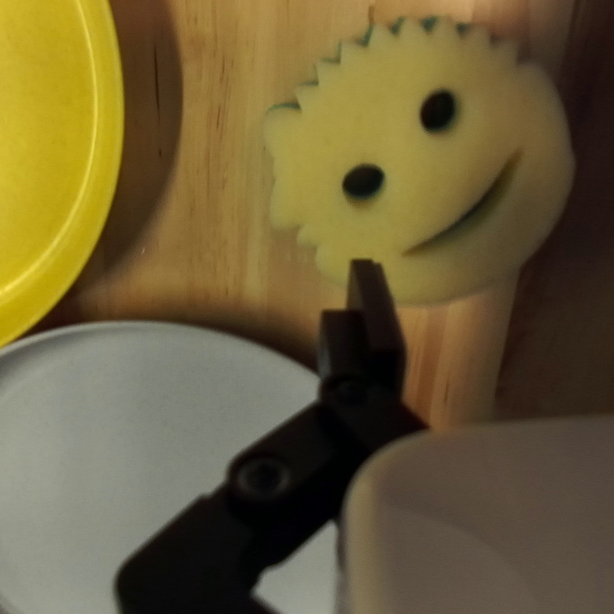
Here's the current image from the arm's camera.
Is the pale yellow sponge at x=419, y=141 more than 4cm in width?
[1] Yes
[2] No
[1] Yes

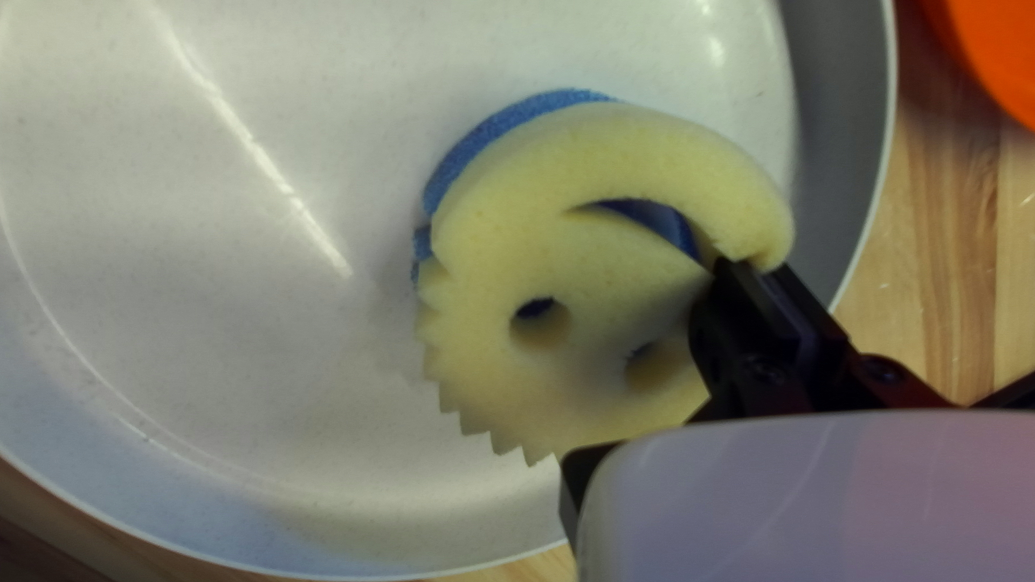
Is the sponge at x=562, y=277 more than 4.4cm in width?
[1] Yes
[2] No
[1] Yes

